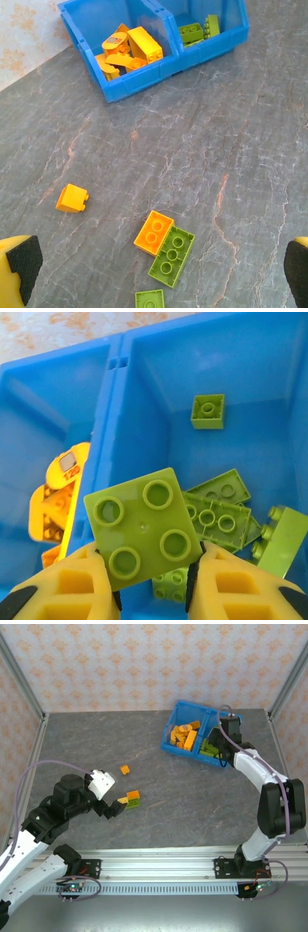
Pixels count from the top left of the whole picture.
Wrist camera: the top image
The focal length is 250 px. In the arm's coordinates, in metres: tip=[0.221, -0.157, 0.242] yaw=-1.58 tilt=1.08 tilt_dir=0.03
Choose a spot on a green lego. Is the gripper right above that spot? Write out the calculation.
Green lego: pixel (171, 255)
Spot straight below the gripper: (185, 306)
Offset right in the image ≈ -0.012 m
Offset up in the image ≈ 0.051 m
Image right, in the arm's axes = (cos(yaw), sin(yaw)) = (cos(-1.58), sin(-1.58)) = (-0.009, -1.000)
Image up, in the arm's axes = (-sin(yaw), cos(yaw)) = (1.000, -0.009)
Move = offset right × image right + offset up × image up = -0.012 × (-0.009, -1.000) + 0.051 × (1.000, -0.009) = (0.051, 0.012) m
Target = tip + move = (0.221, -0.157) + (0.051, 0.012) = (0.272, -0.145) m
Distance to move = √(0.051² + 0.012²) = 0.052 m
Lined up (within 0.02 m)? 0.052 ≥ 0.02, so no
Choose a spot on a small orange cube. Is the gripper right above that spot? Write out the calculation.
Small orange cube: pixel (72, 198)
Spot straight below the gripper: (185, 306)
Offset right in the image ≈ -0.149 m
Offset up in the image ≈ 0.131 m
Image right, in the arm's axes = (cos(yaw), sin(yaw)) = (cos(-1.58), sin(-1.58)) = (-0.009, -1.000)
Image up, in the arm's axes = (-sin(yaw), cos(yaw)) = (1.000, -0.009)
Move = offset right × image right + offset up × image up = -0.149 × (-0.009, -1.000) + 0.131 × (1.000, -0.009) = (0.132, 0.148) m
Target = tip + move = (0.221, -0.157) + (0.132, 0.148) = (0.353, -0.009) m
Distance to move = √(0.132² + 0.148²) = 0.198 m
Lined up (within 0.02 m)? 0.198 ≥ 0.02, so no
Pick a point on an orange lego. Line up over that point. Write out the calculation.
Orange lego: pixel (154, 232)
Spot straight below the gripper: (185, 306)
Offset right in the image ≈ -0.034 m
Offset up in the image ≈ 0.079 m
Image right, in the arm's axes = (cos(yaw), sin(yaw)) = (cos(-1.58), sin(-1.58)) = (-0.009, -1.000)
Image up, in the arm's axes = (-sin(yaw), cos(yaw)) = (1.000, -0.009)
Move = offset right × image right + offset up × image up = -0.034 × (-0.009, -1.000) + 0.079 × (1.000, -0.009) = (0.079, 0.033) m
Target = tip + move = (0.221, -0.157) + (0.079, 0.033) = (0.300, -0.124) m
Distance to move = √(0.079² + 0.033²) = 0.086 m
Already lined up (within 0.02 m)? 0.086 ≥ 0.02, so no
